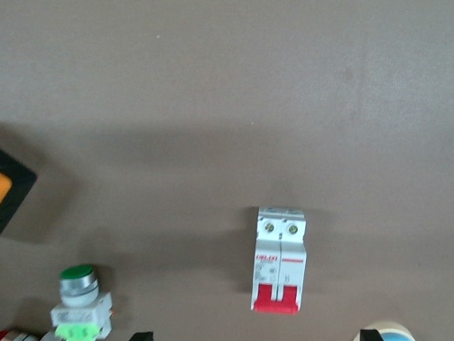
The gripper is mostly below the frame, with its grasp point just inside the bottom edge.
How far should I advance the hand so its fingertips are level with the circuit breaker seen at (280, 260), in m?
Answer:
Approximately 0.083 m.
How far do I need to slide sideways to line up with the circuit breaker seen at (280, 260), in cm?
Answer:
Right 1.2 cm.
